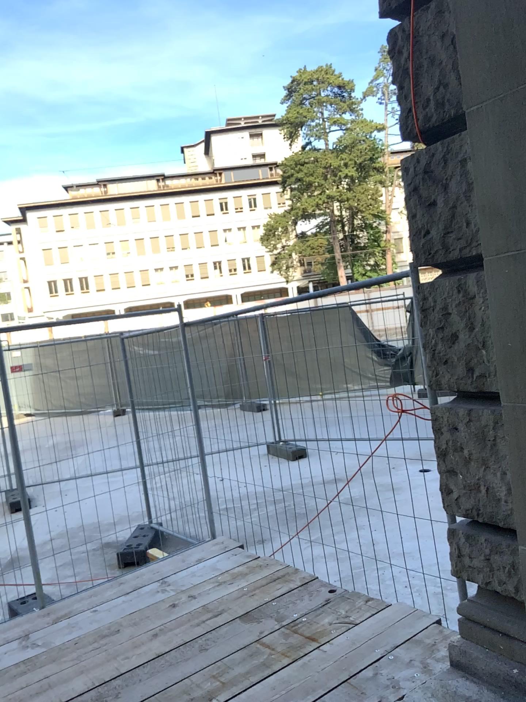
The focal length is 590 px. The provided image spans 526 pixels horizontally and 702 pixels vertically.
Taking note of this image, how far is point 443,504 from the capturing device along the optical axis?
7.76 feet

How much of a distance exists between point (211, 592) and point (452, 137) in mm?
2756

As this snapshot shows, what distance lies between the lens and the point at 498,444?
6.95 feet

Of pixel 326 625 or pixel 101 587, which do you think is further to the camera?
pixel 101 587

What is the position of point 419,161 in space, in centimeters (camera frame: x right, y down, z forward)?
(61, -70, 225)

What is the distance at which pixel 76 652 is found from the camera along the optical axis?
2984 millimetres

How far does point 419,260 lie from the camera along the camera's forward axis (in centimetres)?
236

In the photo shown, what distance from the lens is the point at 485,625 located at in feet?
7.56

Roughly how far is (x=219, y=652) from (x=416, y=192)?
89.5 inches

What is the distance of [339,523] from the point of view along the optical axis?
4.86m

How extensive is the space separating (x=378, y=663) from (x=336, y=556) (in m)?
1.86

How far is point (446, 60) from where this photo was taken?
207 cm

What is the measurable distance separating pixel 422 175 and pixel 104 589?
121 inches

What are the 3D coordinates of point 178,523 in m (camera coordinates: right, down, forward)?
(-0.71, 1.54, 4.98)

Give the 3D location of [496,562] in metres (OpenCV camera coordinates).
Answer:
(0.89, 0.83, 2.22)

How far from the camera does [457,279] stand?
7.20 ft

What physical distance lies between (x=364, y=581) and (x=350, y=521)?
90 centimetres

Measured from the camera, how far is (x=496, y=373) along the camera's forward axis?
6.58 ft

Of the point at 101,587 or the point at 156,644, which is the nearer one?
the point at 156,644

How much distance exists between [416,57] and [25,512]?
3.36 m
